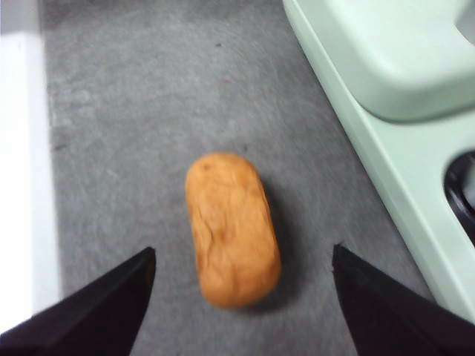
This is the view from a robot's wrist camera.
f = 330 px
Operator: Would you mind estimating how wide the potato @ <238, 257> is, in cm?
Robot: ~4.3 cm
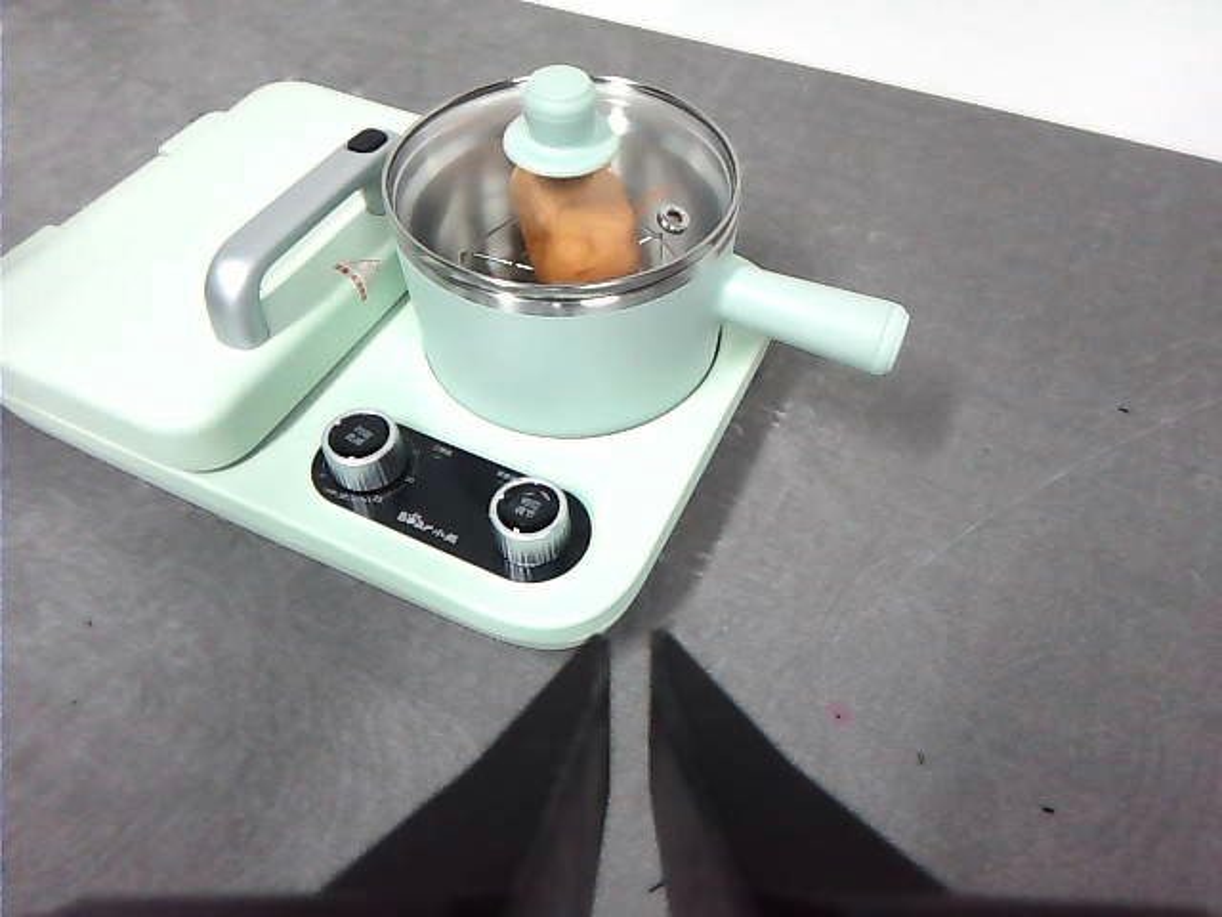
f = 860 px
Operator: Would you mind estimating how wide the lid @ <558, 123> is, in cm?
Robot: ~9.9 cm
